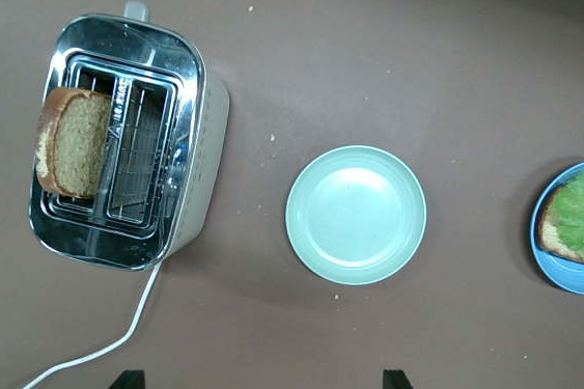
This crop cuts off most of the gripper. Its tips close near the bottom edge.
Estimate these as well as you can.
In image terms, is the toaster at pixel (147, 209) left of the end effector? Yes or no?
yes
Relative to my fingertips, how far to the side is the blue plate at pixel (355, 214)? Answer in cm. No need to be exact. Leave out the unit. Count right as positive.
10
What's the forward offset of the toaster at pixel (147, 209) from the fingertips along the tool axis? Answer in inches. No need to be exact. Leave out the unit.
10
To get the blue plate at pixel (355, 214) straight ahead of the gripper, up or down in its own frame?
up
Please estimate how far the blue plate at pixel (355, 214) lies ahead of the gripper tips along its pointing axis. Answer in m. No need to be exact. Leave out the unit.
0.43
